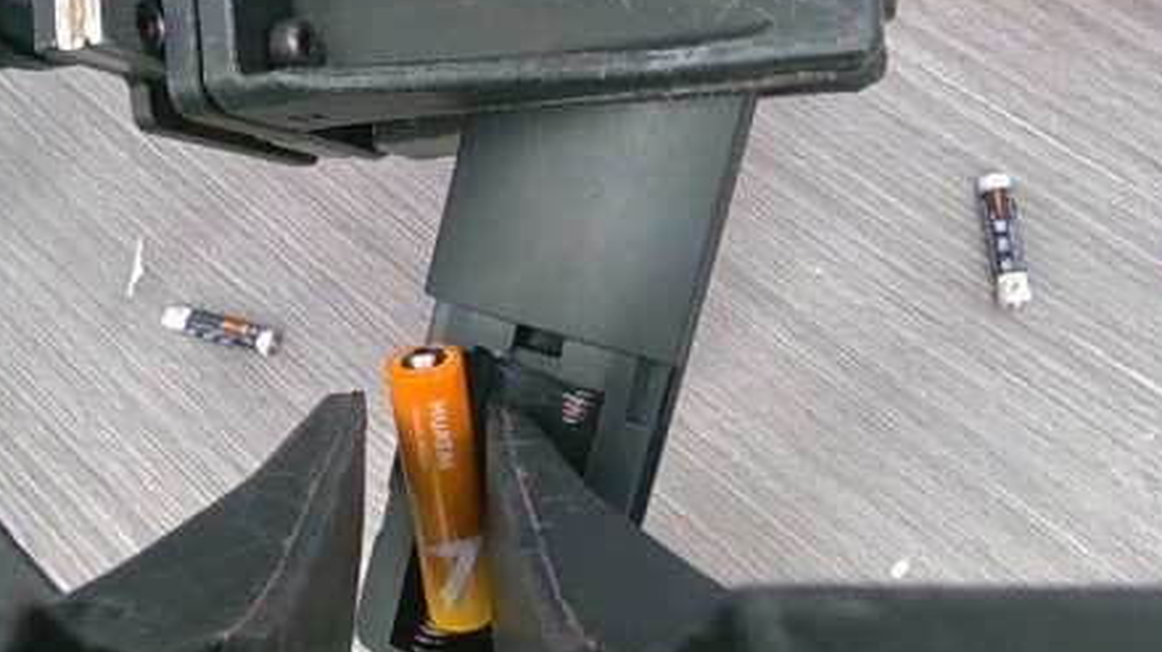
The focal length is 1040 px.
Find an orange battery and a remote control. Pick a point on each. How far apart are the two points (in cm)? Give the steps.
Orange battery: pixel (442, 476), depth ≈ 14.1 cm
Remote control: pixel (608, 212), depth ≈ 13.6 cm
Offset in the image plane ≈ 4.2 cm
Depth offset = 14.1 − 13.6 = 0.5 cm
Straight-line distance = √(offset in the image plane² + depth offset²) = √(4.2² + 0.5²) = 4.2 cm
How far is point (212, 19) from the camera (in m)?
0.129
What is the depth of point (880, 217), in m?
0.336
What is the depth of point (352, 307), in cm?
36.4
